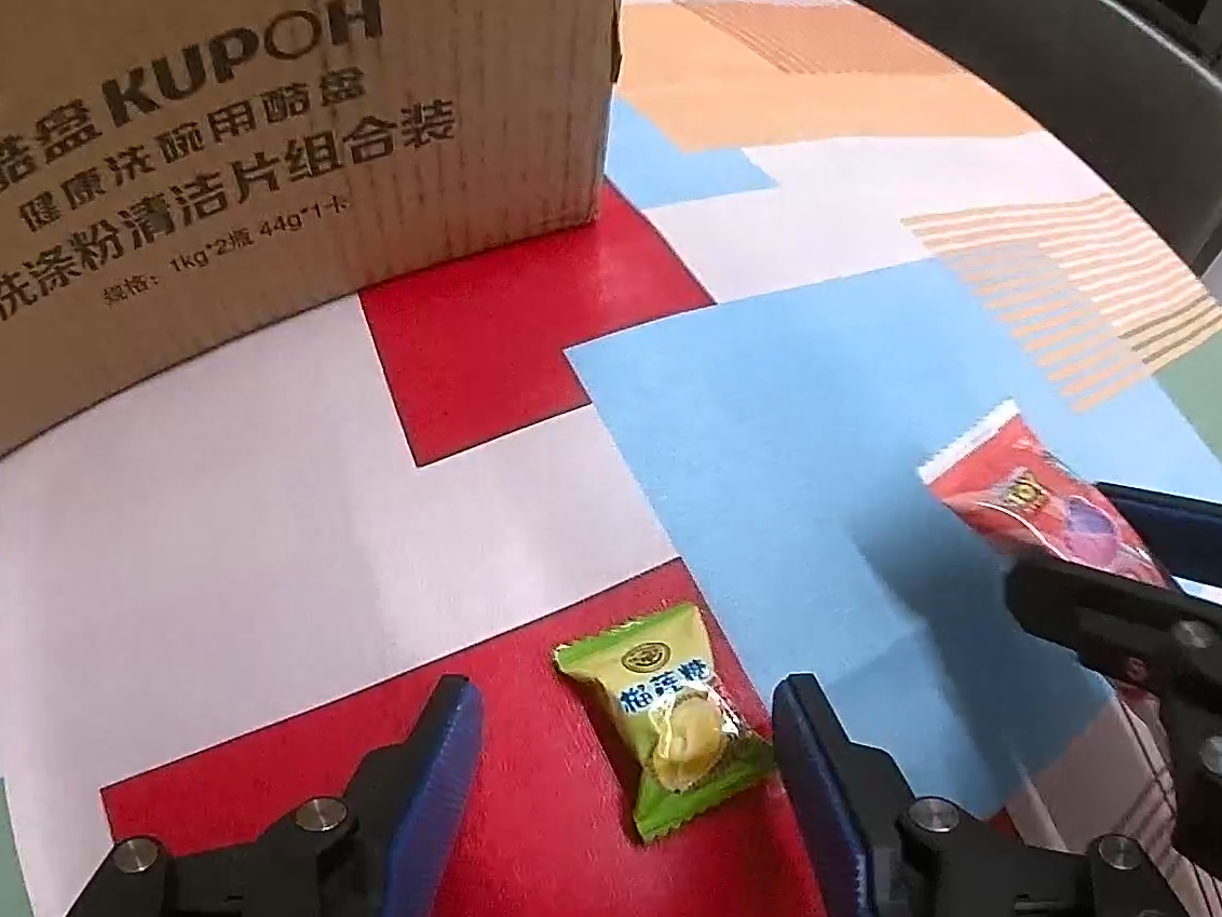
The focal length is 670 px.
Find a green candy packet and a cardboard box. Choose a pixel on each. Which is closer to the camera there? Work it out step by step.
Green candy packet: at (648, 670), depth ≈ 12.8 cm
Cardboard box: at (276, 51), depth ≈ 10.2 cm
Depths: 10.2 < 12.8
Closer to the camera: cardboard box
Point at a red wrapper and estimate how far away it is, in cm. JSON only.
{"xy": [996, 474], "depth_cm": 13.0}
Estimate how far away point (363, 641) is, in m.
0.134
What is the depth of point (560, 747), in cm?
12.8
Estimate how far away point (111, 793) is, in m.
0.109
